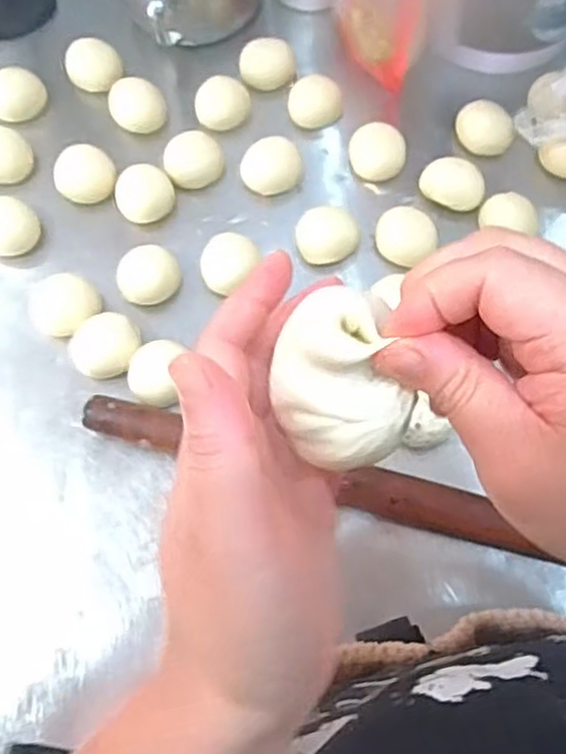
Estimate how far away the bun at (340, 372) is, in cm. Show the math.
Edges: (341, 284), (341, 472)
Physical size ≈ 5.7 cm
Size in pixels = 472 - 284 = 188 px
Focal length ≈ 700 px
Depth = focal length · physical size / size in pixels = 700 · 5.7 / 188 = 21.2 cm
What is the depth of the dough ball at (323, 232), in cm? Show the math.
Edges: (294, 236), (359, 236)
Physical size ≈ 5.8 cm
Size in pixels = 359 - 294 = 65 px
Depth = focal length · physical size / size in pixels = 700 · 5.8 / 65 = 62.5 cm
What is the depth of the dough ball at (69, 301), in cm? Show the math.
Edges: (28, 305), (102, 305)
Physical size ≈ 6.3 cm
Size in pixels = 102 - 28 = 74 px
Depth = focal length · physical size / size in pixels = 700 · 6.3 / 74 = 59.6 cm
